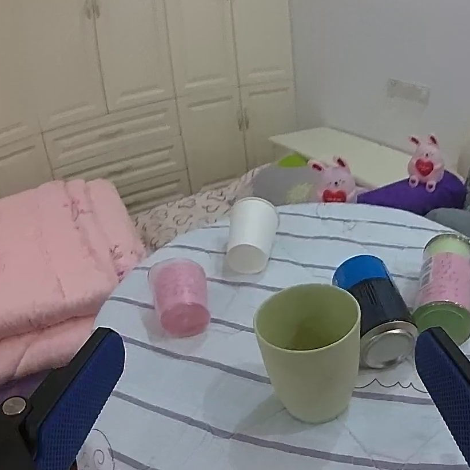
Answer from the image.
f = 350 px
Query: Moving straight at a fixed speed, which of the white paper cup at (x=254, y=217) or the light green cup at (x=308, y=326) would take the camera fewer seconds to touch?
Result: The light green cup
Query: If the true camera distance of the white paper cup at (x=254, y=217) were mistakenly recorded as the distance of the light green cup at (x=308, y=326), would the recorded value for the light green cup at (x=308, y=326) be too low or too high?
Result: Too high
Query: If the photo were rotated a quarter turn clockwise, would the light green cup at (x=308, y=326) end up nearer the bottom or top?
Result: Bottom
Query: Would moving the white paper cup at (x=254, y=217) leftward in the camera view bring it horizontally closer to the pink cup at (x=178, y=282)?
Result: Yes
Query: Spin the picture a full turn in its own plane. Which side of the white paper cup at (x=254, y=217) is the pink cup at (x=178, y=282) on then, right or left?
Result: Left
